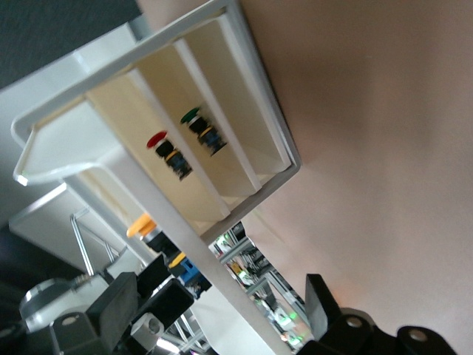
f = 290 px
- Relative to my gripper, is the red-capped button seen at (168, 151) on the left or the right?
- Left
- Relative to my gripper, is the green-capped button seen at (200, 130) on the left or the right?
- Left
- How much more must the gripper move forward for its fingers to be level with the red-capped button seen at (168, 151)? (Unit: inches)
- Approximately 11.0 inches
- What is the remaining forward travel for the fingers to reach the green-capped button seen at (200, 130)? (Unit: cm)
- Approximately 31.1 centimetres
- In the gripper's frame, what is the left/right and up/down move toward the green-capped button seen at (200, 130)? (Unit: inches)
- Left 2.0 inches, up 4.6 inches
